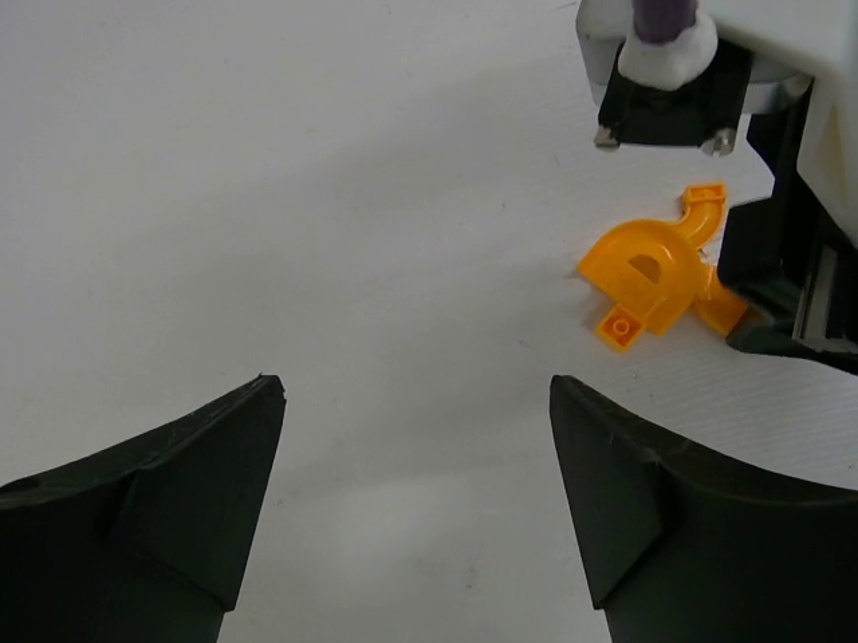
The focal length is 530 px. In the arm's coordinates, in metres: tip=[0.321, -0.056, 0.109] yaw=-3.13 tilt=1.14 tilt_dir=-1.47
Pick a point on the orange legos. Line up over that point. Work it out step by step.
Orange legos: at (650, 275)
Going straight down, the gripper lands at: (461, 413)
Gap right in the image: about 0.086 m
Gap up in the image: about 0.057 m
Image right, in the arm's axes = (cos(yaw), sin(yaw)) = (cos(-3.13), sin(-3.13)) = (-1.000, -0.012)
Image up, in the arm's axes = (-sin(yaw), cos(yaw)) = (0.012, -1.000)
Move = gap right * image right + gap up * image up = 0.086 * (-1.000, -0.012) + 0.057 * (0.012, -1.000) = (-0.085, -0.058) m
Target = tip + move = (0.321, -0.056) + (-0.085, -0.058) = (0.236, -0.114) m
Length of the move = sqrt((-0.085)^2 + (-0.058)^2) = 0.103 m
Already lined up (within 0.02 m)? 0.103 >= 0.02, so no
